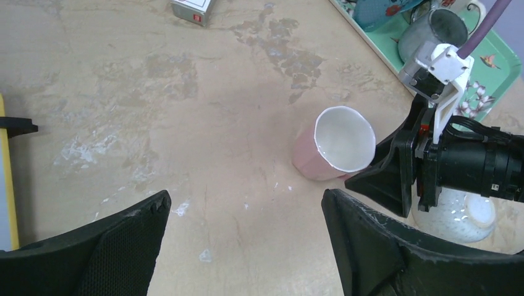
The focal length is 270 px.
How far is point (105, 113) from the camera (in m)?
0.366
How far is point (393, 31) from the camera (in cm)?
53.3
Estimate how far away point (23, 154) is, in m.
0.329
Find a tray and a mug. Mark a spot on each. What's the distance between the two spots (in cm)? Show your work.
Tray: pixel (497, 67), depth ≈ 58.3 cm
Mug: pixel (333, 150), depth ≈ 36.7 cm
Difference across the image ≈ 45.9 cm
Depth difference = 58.3 - 36.7 = 21.6 cm
Distance = √(difference across the image² + depth difference²) = √(45.9² + 21.6²) = 50.7 cm
